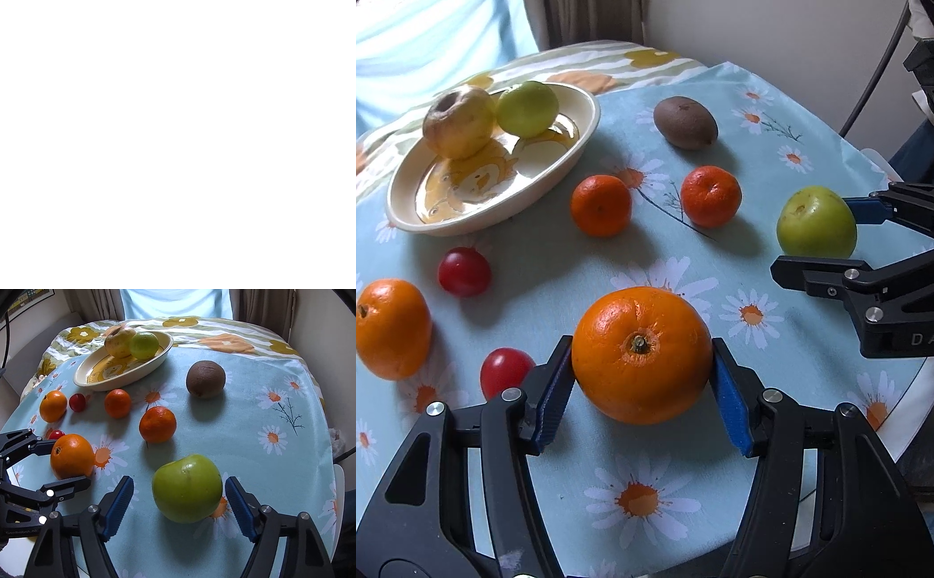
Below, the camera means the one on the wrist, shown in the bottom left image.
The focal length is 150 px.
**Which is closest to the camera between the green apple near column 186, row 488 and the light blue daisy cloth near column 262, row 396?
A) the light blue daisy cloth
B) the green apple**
B)

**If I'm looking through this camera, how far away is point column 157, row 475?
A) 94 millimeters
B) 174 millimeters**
A)

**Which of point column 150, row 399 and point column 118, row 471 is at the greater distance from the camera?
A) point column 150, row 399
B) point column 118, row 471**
A)

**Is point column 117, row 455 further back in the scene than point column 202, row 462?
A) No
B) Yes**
B)

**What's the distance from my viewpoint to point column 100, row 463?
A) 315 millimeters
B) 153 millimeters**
B)

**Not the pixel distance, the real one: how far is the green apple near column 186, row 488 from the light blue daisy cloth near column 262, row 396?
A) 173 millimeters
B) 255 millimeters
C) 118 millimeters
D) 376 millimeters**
A)

